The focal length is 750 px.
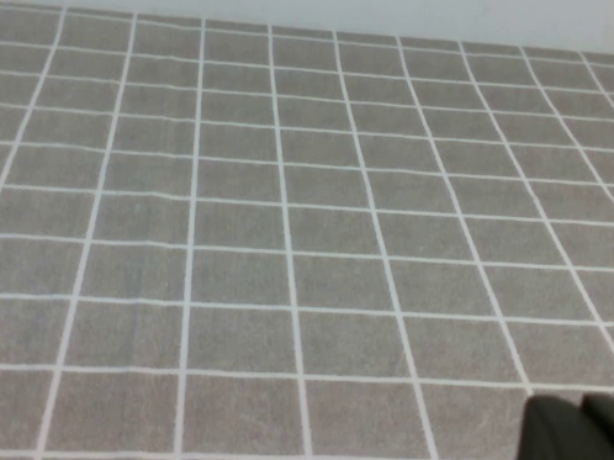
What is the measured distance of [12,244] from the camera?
0.343 metres

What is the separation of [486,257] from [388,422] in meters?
0.127

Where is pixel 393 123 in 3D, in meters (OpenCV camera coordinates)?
(0.055, -0.068, 0.482)

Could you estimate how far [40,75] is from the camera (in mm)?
461

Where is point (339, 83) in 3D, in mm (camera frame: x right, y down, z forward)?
(22, -100, 513)

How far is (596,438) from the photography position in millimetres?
100

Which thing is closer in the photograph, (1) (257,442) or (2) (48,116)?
(1) (257,442)

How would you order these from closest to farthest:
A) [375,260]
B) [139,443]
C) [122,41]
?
[139,443] < [375,260] < [122,41]

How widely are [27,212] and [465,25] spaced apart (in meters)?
0.373

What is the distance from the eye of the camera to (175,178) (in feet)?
1.321

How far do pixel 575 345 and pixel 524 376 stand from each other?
0.119ft

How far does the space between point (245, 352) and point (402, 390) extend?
6.7 centimetres

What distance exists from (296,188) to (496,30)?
270 millimetres

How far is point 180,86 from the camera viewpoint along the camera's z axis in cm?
47.8

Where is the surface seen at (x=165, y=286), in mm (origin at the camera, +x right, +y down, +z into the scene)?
(-64, 26, 337)

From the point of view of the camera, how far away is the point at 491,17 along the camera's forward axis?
0.587 meters

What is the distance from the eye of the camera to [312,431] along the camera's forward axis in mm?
289

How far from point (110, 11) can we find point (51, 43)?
65 millimetres

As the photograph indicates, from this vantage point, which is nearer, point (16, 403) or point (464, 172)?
point (16, 403)

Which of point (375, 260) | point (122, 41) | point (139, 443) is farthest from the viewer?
point (122, 41)

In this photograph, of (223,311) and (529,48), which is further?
(529,48)

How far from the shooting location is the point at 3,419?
0.271 meters

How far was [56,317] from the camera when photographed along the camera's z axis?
1.025ft
